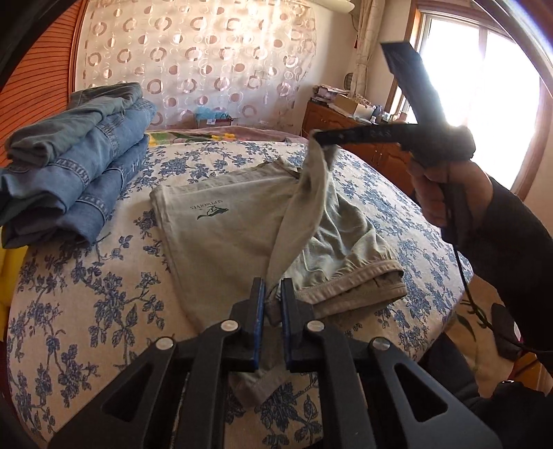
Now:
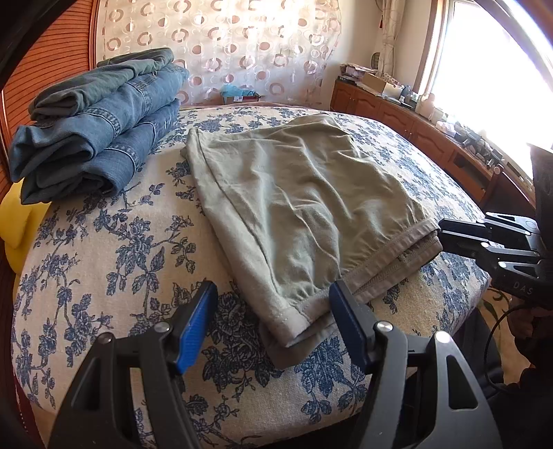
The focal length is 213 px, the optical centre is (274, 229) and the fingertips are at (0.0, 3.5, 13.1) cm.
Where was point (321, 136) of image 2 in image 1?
[284, 181]
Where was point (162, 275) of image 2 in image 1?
[137, 330]
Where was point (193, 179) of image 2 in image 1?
[159, 232]
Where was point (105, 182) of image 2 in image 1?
[78, 235]
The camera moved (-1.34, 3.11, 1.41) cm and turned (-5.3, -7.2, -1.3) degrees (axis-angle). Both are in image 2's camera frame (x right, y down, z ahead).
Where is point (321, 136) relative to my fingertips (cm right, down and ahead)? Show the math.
Same point in image 1: (284, 181)
Lens distortion: too large to triangulate
Estimated depth ≈ 24.9 cm
Right of the camera ≈ 6.0 cm
Down from the camera ≈ -11.8 cm
Offset = (right, down, depth) − fingertips = (6.0, -11.8, 24.9) − (0.0, 3.5, 13.1) = (6.0, -15.3, 11.8) cm
Between the fingers? no
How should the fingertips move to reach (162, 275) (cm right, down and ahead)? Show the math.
Same point in image 1: (137, 330)
Lens distortion: too large to triangulate
Estimated depth ≈ 12.5 cm
Right of the camera ≈ -7.4 cm
Down from the camera ≈ 3.1 cm
Offset = (right, down, depth) − fingertips = (-7.4, 3.1, 12.5) − (0.0, 3.5, 13.1) = (-7.4, -0.4, -0.6) cm
Between the fingers? no
